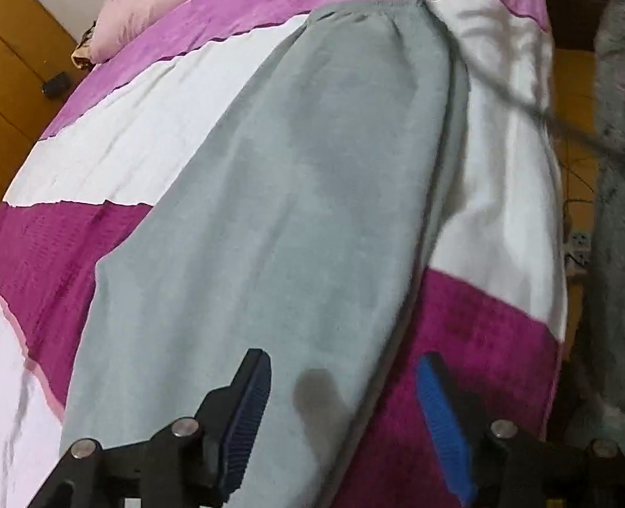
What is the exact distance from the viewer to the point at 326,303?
149 millimetres

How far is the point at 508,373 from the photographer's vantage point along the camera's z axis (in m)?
0.12

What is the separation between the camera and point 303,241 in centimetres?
17.1

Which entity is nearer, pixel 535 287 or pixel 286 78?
pixel 535 287

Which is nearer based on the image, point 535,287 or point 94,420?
point 535,287

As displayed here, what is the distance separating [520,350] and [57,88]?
9.721 feet

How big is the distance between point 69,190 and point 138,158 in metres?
0.19

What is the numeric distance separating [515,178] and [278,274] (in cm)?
13.0

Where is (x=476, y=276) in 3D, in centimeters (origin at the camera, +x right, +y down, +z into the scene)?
(6.8, 0.9, 13.7)

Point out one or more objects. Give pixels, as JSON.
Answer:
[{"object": "black cable", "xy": [503, 83]}]

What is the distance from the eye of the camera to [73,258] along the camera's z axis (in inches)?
12.15

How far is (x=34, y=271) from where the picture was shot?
0.37 meters

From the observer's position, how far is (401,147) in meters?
0.18

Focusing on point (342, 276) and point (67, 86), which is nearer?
point (342, 276)

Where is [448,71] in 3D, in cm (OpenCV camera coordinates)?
(8.4, -11.7, 19.5)

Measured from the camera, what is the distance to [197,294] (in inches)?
7.27

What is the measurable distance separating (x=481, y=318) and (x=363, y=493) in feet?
0.27

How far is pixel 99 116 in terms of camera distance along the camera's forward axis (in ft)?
1.84
